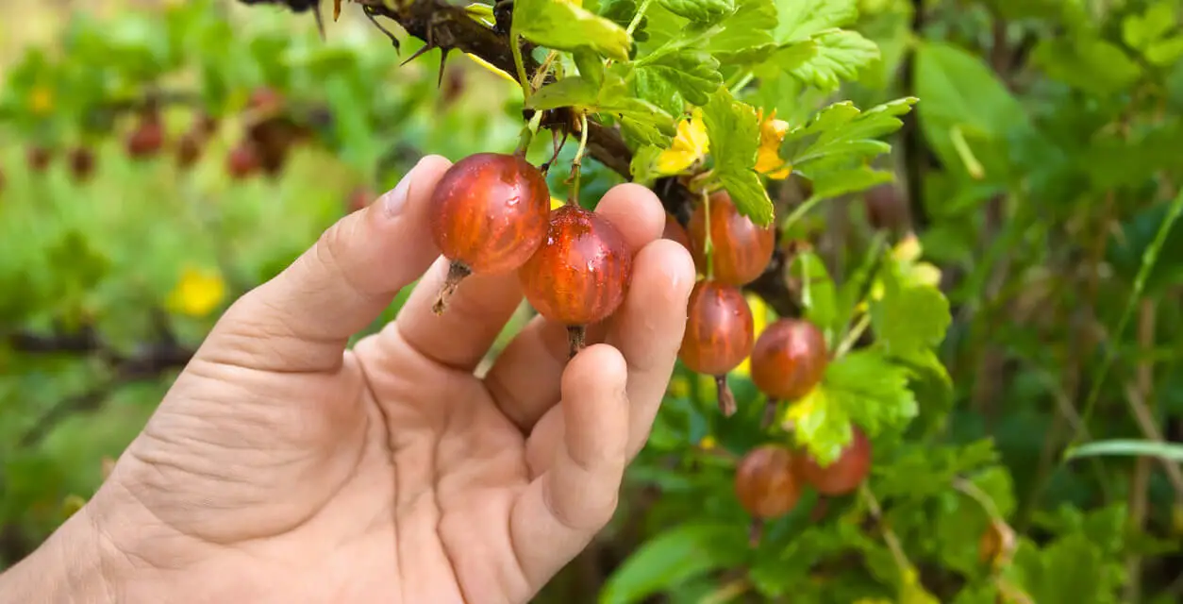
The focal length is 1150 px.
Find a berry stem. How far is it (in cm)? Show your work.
Location: (578, 161)
Edges: (573, 205), (586, 114)
Size in the image = √((586 - 573)² + (205 - 114)²) = 92 px
Physical size ≈ 1.9 cm
Depth = focal length · physical size / size in the image = 1150 · 1.9 / 92 = 23.8 cm
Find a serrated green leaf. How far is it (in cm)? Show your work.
Location: (737, 154)
Edges: (718, 89), (758, 224)
Size in the image = √((758 - 718)² + (224 - 89)²) = 141 px
Physical size ≈ 2.8 cm
Depth = focal length · physical size / size in the image = 1150 · 2.8 / 141 = 22.8 cm
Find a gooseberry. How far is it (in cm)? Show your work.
Location: (488, 217)
Edges: (436, 312), (522, 158)
Size in the image = √((522 - 436)² + (312 - 158)²) = 176 px
Physical size ≈ 3.3 cm
Depth = focal length · physical size / size in the image = 1150 · 3.3 / 176 = 21.6 cm
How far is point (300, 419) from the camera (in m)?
0.287
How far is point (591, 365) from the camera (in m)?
0.232
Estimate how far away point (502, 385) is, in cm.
32.5
